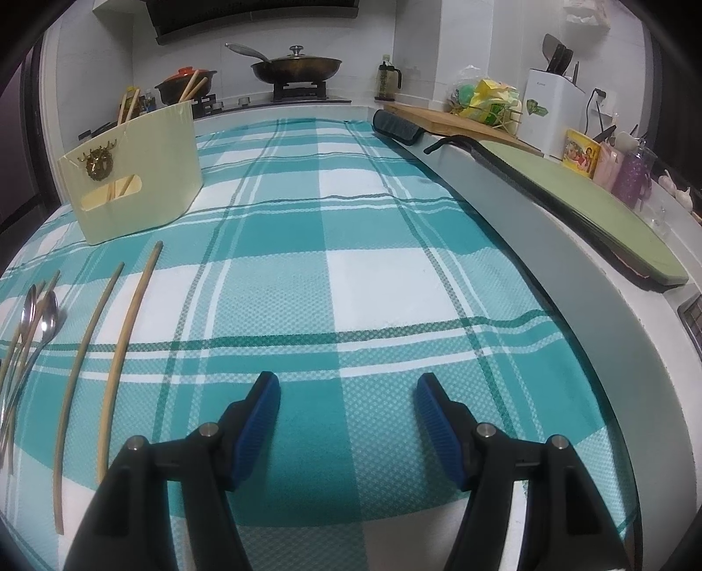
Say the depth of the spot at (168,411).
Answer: The depth is 10.8 cm.
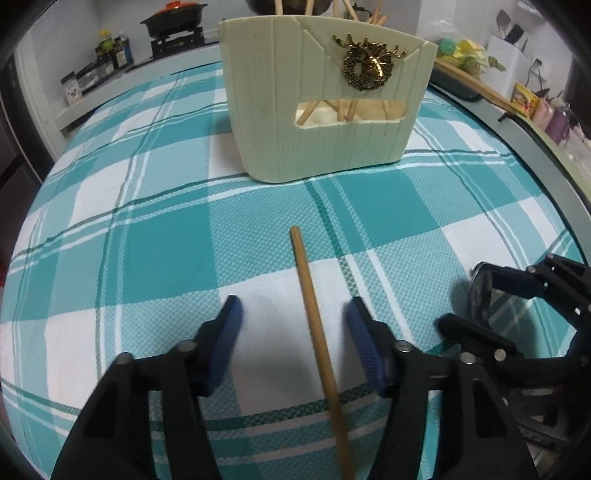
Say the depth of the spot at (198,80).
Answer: The depth is 34.8 cm.
